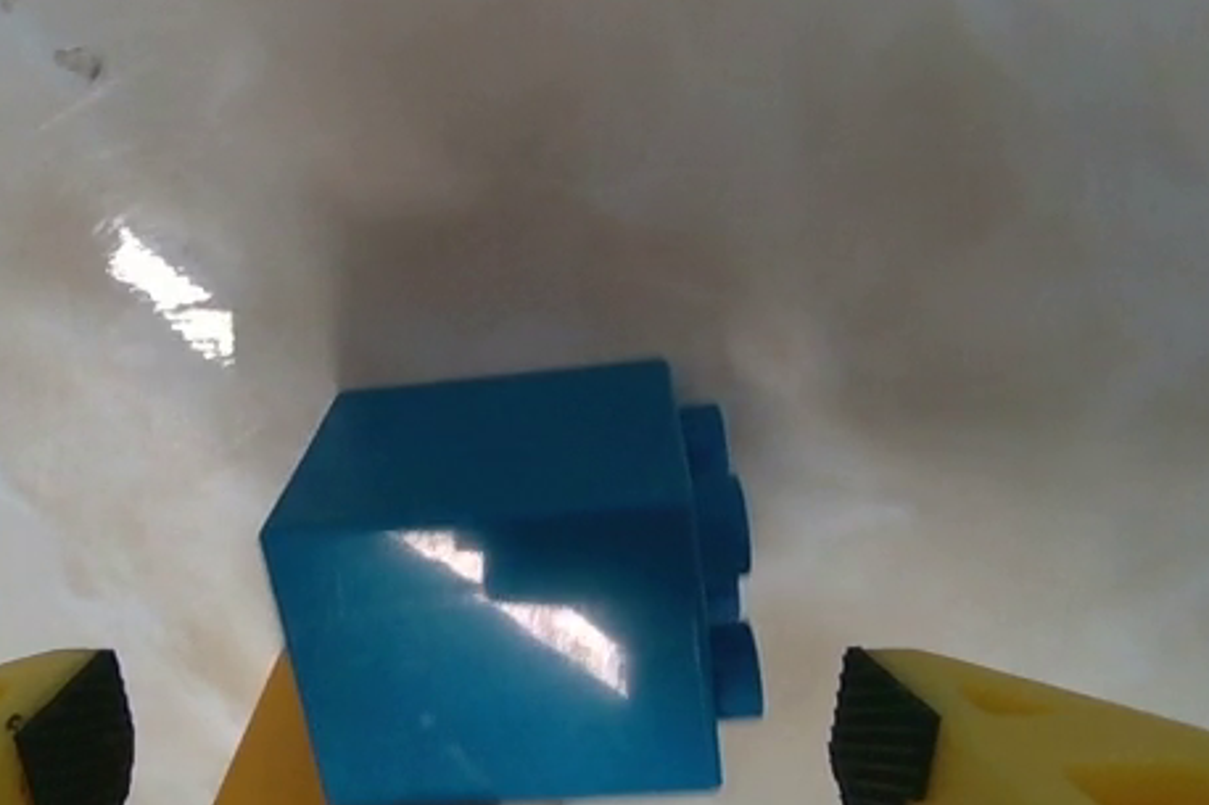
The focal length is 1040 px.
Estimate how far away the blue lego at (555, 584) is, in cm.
9.5
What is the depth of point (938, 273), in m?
0.109
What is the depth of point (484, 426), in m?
0.106
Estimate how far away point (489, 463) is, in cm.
9.8
